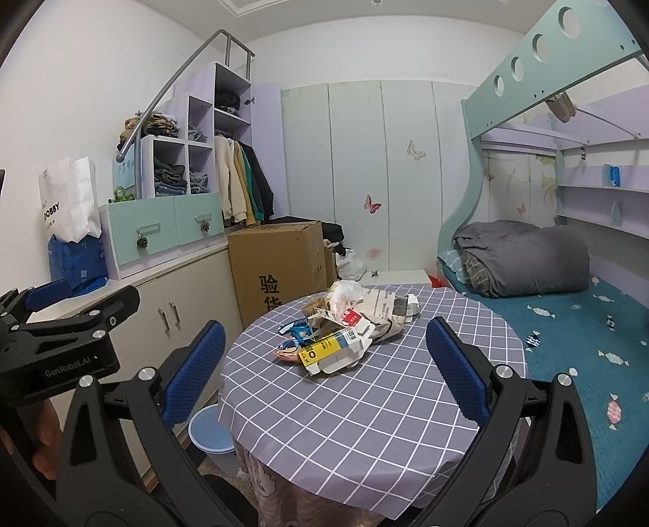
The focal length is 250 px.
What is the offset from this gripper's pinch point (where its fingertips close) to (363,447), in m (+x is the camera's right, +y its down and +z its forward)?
(0.042, 0.189, 0.087)

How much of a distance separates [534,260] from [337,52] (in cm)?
200.7

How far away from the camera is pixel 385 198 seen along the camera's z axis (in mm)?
1754

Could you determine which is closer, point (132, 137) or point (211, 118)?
point (132, 137)

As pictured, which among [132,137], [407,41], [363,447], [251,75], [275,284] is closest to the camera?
[363,447]

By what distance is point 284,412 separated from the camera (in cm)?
28.2

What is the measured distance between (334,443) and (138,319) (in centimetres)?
82.9

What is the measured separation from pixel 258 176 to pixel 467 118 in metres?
1.574

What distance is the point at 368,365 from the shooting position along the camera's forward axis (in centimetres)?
37.5

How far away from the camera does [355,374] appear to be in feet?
1.170

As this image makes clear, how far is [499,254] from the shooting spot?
109.0cm

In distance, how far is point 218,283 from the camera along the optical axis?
47.66 inches

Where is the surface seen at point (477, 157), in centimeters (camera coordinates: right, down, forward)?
(111.7, -67.8, 150.6)

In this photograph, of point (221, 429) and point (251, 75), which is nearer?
point (221, 429)

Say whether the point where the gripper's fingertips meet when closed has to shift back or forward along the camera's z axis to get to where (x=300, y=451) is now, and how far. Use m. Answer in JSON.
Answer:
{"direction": "forward", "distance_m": 0.087}

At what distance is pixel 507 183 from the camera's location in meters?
1.496

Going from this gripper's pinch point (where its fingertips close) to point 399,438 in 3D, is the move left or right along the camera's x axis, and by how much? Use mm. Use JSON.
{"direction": "right", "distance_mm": 85}

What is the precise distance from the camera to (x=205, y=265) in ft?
3.658

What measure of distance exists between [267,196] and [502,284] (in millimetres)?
1527

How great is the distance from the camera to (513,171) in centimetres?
146.0

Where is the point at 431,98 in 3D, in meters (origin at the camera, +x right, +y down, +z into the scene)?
(0.791, -1.133, 1.503)

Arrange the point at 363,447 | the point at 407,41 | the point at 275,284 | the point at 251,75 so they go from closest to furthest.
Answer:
the point at 363,447
the point at 275,284
the point at 407,41
the point at 251,75

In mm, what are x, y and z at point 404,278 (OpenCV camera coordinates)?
(543, 198, 1668)

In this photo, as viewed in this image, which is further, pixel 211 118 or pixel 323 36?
pixel 323 36

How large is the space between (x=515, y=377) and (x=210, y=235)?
1.409 metres

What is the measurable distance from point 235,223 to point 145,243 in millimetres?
713

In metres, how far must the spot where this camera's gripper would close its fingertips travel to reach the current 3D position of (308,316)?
0.382
